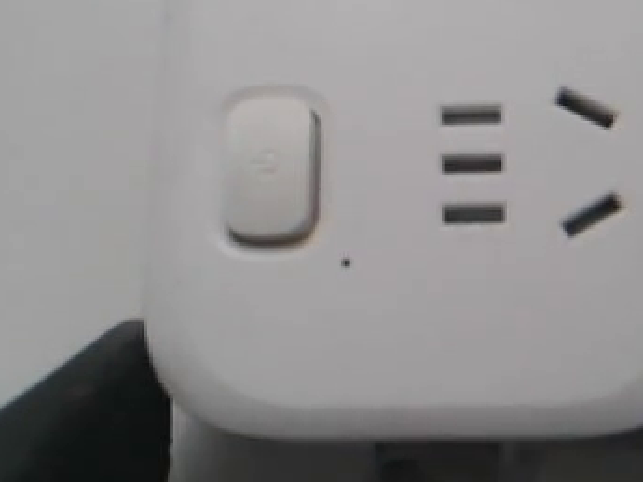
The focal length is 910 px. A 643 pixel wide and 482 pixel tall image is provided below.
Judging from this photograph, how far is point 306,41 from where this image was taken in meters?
0.10

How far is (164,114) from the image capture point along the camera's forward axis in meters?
0.11

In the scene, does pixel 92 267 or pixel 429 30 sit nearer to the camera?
pixel 429 30

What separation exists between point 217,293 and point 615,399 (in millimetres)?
44

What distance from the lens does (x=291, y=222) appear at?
0.10m

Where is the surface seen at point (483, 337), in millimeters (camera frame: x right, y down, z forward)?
(17, 10, 96)

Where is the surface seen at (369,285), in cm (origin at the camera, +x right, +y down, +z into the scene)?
(0.5, 0.5, 9.8)

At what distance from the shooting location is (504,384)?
0.10 m

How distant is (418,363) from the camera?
9.7 centimetres

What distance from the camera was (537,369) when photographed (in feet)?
0.31

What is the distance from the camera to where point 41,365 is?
0.14 m

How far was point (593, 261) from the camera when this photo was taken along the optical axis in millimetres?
95

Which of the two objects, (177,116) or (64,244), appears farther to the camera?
(64,244)

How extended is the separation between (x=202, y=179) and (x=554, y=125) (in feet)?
0.13

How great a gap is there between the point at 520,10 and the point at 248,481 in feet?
0.25

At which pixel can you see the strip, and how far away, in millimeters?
(427, 315), 97 millimeters

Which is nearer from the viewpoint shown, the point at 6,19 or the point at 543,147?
the point at 543,147
